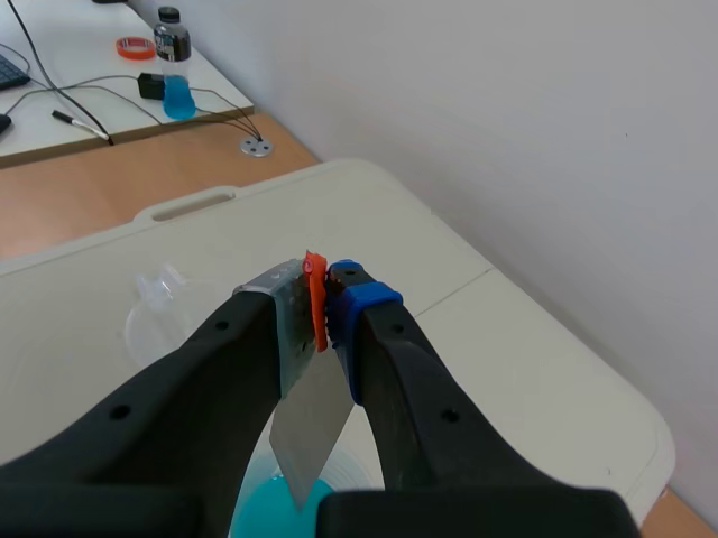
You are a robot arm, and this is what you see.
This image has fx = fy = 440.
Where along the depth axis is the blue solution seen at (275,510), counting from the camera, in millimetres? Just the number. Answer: 307
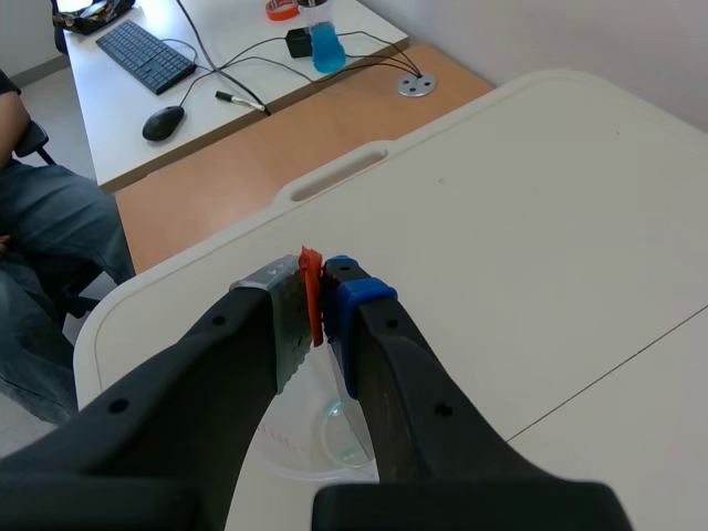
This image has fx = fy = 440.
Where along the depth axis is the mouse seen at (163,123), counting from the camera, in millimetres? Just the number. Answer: 859
